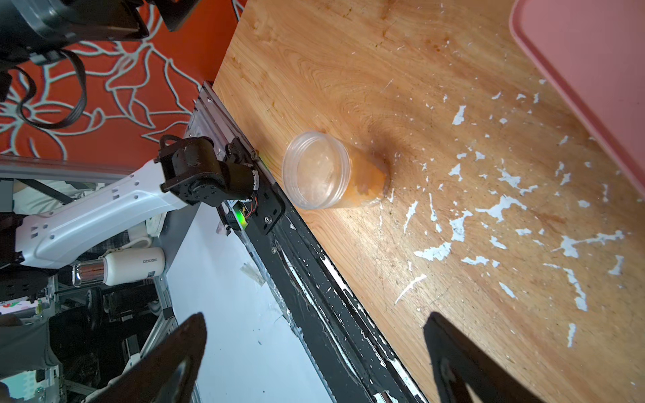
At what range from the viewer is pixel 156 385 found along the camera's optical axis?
0.222ft

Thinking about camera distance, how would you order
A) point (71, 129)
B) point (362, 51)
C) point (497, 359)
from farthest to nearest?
1. point (71, 129)
2. point (362, 51)
3. point (497, 359)

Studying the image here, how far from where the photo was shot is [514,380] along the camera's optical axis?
2.41 inches

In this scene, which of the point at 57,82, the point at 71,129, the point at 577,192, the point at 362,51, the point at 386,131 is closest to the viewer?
the point at 577,192

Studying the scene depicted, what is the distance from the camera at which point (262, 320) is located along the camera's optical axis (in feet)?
1.342

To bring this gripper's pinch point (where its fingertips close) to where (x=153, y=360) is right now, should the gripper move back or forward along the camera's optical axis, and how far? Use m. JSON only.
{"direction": "back", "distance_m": 0.026}

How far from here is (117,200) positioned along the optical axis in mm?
299

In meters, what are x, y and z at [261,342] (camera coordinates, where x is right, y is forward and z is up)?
(-0.099, 0.409, -0.246)

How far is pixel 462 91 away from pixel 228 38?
1.737 feet

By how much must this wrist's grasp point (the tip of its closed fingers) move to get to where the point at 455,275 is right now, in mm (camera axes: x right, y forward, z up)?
(145, 139, -26)

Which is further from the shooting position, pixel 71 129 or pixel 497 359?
pixel 71 129

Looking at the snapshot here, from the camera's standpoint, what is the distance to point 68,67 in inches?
16.36

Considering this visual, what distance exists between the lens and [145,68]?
48.5 centimetres

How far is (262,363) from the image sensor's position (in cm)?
40.6

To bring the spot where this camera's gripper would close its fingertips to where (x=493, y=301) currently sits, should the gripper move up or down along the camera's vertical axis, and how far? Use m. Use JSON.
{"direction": "down", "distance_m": 0.043}

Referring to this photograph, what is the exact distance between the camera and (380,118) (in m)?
0.290

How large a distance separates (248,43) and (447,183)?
455mm

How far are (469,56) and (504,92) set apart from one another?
5.1 cm

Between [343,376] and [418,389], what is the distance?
0.323 feet

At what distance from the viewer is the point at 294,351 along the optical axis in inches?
14.27

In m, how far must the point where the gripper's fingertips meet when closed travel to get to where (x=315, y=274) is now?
0.258

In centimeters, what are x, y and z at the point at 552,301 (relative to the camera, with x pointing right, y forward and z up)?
(20.2, 19.2, -8.4)

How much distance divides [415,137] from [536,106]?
103mm

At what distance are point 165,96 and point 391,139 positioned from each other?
21.53 inches

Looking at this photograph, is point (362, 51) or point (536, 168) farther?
point (362, 51)

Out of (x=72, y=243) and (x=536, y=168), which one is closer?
(x=536, y=168)

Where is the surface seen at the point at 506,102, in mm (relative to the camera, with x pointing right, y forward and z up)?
(182, 215, 84)
